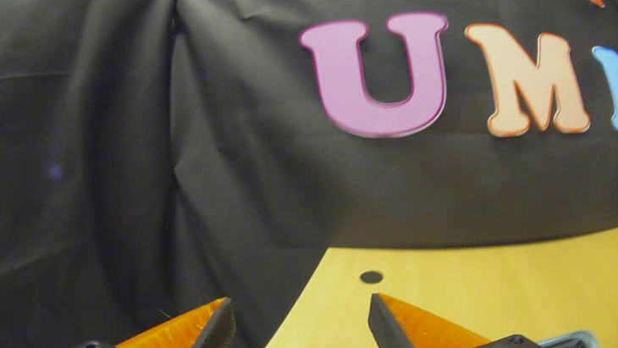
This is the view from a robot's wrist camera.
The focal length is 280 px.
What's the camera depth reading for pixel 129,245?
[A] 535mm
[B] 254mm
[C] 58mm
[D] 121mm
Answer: [A] 535mm
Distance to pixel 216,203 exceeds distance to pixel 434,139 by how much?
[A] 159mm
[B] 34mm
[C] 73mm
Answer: [A] 159mm
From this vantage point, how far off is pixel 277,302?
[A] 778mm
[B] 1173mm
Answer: [A] 778mm
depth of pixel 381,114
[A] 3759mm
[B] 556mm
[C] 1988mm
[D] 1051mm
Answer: [B] 556mm
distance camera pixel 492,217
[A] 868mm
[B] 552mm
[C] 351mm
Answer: [B] 552mm
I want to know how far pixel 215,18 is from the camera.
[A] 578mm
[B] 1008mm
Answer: [A] 578mm
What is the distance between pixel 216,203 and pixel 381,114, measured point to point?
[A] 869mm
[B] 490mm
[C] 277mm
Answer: [B] 490mm
